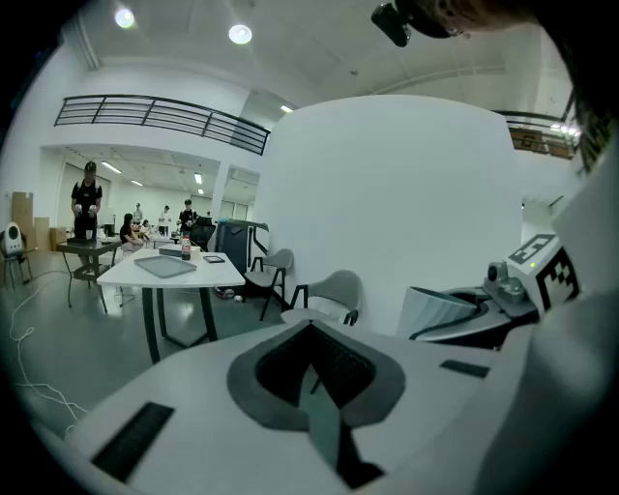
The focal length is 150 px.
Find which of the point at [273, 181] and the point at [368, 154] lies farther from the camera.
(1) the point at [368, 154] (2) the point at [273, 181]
(2) the point at [273, 181]
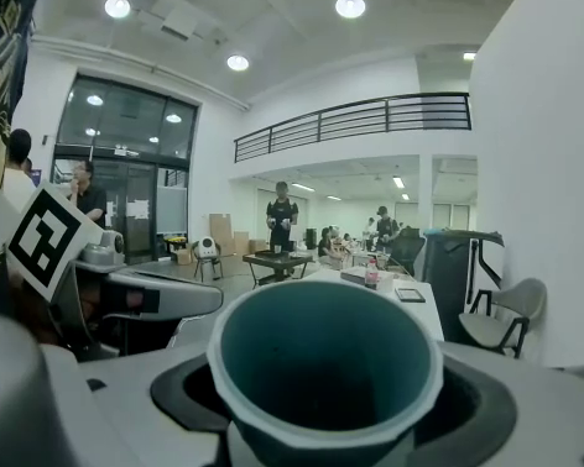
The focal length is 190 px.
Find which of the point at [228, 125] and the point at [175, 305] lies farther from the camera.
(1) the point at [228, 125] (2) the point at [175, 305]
(1) the point at [228, 125]
